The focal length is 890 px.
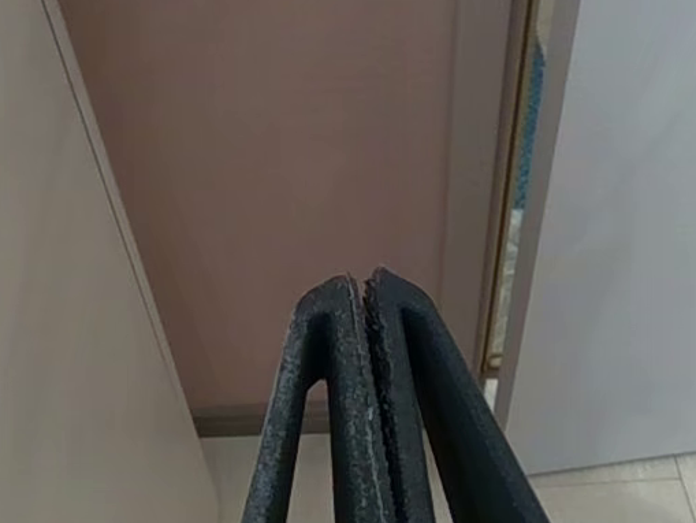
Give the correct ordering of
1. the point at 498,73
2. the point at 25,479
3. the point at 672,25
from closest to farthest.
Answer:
the point at 25,479 → the point at 672,25 → the point at 498,73

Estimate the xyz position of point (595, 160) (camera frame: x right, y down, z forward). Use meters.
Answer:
(0.161, -0.065, 0.605)

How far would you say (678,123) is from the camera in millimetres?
590

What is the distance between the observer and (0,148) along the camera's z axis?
38.5cm

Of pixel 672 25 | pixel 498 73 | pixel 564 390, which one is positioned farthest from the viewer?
pixel 564 390

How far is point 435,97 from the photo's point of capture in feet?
2.19

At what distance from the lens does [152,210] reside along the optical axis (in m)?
0.72

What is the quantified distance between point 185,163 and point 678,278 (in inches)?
15.32

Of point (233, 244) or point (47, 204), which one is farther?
point (233, 244)

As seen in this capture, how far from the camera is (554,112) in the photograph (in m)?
0.57

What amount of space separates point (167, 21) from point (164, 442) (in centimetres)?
30.4

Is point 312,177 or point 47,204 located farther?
point 312,177

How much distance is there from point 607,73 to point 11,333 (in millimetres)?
379

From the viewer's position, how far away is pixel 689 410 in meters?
0.83

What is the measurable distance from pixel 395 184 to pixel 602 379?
25.2 centimetres

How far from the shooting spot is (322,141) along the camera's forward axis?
0.69 meters

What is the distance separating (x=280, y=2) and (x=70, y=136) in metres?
0.19

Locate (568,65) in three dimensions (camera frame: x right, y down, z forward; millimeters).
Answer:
(129, -116, 551)

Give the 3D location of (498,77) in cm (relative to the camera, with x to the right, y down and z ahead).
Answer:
(10.3, -12.7, 64.1)

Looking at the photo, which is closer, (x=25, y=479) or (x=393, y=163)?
(x=25, y=479)

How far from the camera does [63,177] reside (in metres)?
0.47

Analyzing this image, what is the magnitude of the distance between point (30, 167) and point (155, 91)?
23.8 centimetres

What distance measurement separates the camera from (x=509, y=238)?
0.68 metres
